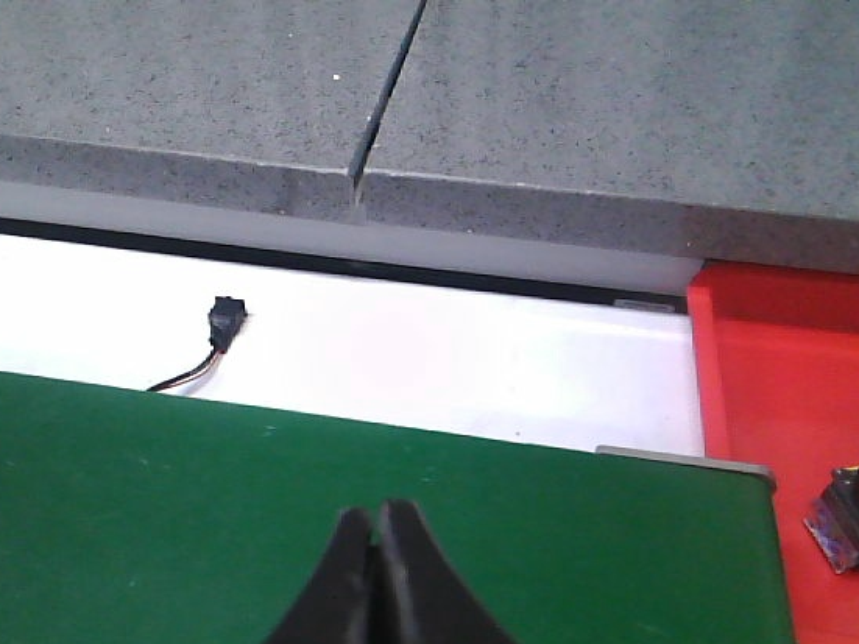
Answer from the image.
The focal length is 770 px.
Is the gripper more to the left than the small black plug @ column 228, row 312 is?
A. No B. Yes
A
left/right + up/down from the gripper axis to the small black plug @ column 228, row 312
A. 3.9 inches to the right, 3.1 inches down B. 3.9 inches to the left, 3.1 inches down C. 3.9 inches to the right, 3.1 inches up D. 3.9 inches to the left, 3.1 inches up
B
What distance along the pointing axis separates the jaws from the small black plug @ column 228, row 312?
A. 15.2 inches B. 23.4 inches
A
